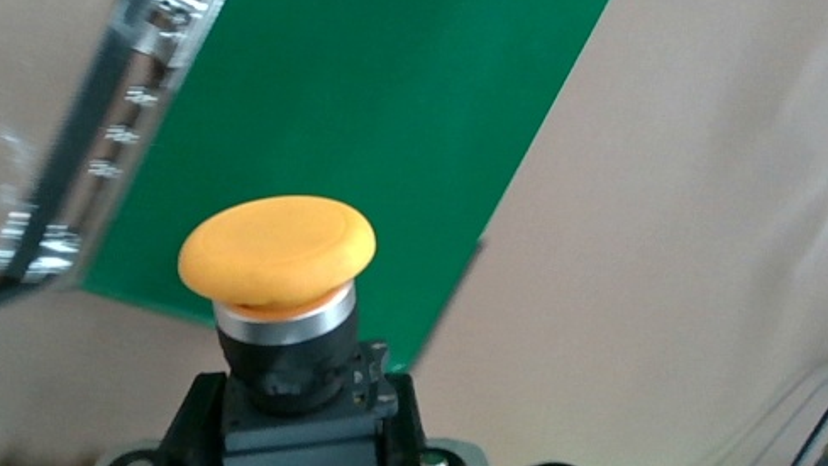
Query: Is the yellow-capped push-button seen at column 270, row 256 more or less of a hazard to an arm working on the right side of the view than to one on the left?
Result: less
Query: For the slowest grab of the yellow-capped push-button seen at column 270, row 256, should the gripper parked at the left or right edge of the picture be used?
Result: right
